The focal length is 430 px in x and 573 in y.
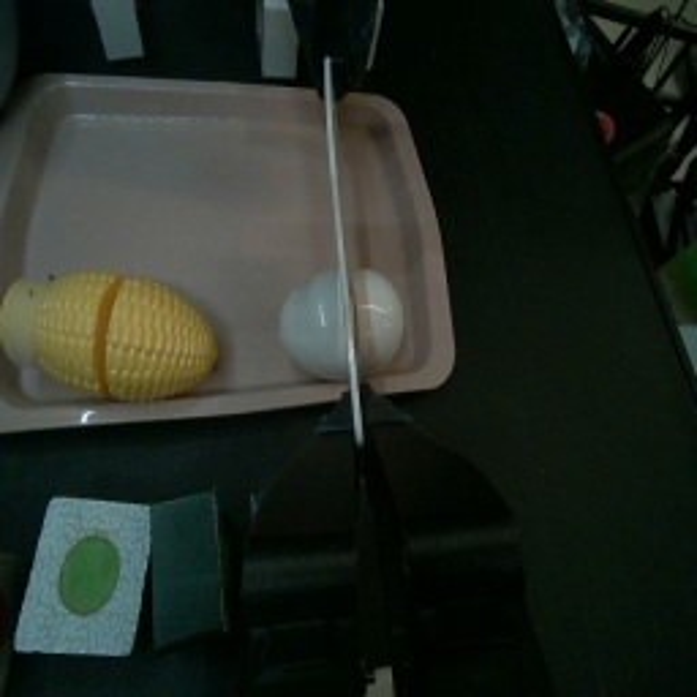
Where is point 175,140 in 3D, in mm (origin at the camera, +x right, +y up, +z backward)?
(-86, 79, -210)

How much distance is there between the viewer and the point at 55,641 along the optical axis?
0.11 meters

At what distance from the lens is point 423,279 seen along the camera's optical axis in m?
0.21

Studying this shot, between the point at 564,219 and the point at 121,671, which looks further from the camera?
the point at 564,219

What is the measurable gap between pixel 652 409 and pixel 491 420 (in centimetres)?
9.4

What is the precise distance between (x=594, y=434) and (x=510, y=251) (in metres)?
0.08

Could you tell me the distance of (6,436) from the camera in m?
0.16

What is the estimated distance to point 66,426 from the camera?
14.7cm

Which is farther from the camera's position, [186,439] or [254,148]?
[254,148]

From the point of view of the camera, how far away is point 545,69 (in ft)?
0.96

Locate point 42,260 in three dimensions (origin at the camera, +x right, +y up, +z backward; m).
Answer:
(-0.128, 0.029, -0.176)

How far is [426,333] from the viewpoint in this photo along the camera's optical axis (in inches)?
7.88

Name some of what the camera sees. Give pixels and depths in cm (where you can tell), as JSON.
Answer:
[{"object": "yellow plastic corn cob", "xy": [112, 336], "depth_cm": 13.9}, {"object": "shallow pink plastic tray", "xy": [246, 123], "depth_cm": 22.3}, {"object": "green disc", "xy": [115, 570], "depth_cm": 12.2}, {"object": "thin knife", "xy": [336, 221]}]

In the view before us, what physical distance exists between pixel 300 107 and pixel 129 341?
139 mm

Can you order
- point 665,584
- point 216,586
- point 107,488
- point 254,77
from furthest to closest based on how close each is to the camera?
point 254,77 > point 665,584 > point 107,488 > point 216,586

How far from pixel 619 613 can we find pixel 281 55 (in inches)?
10.47

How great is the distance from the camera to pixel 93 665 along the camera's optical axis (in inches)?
5.43

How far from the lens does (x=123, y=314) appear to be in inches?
5.57
